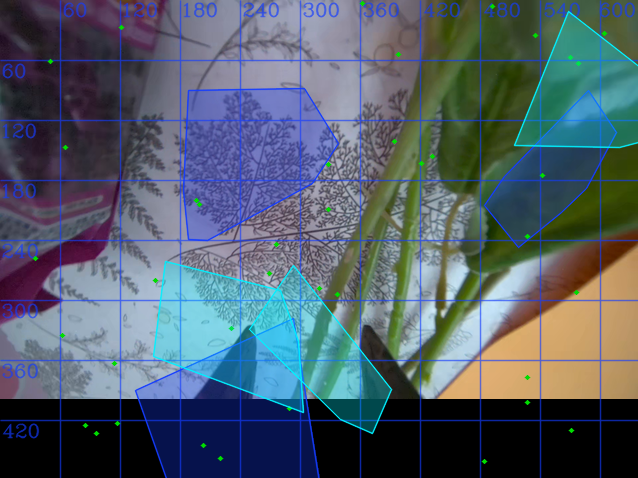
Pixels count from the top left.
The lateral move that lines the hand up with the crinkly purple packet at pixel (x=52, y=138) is 7 cm to the left.
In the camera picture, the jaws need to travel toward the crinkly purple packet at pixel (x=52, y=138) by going up.
